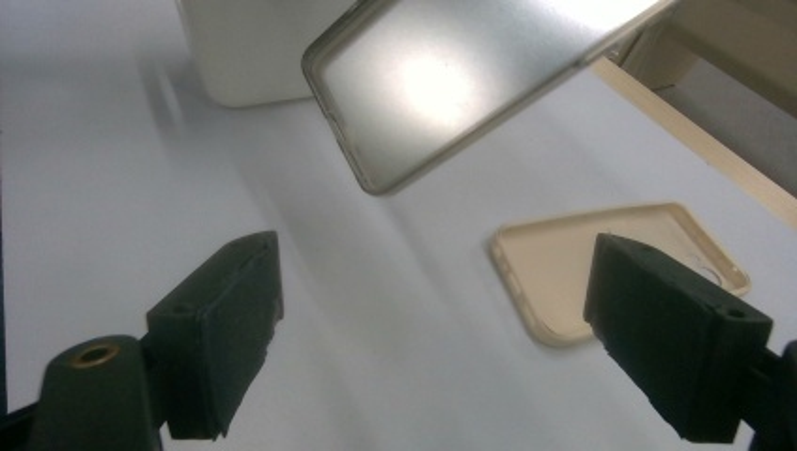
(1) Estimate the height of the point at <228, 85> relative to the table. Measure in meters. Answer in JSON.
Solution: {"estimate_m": 0.022}
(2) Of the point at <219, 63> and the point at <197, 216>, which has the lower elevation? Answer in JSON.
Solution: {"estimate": "point at <197, 216>"}
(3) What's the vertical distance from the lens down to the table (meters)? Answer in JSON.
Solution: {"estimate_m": 0.200}
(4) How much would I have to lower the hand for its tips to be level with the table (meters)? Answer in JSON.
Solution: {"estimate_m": 0.110}
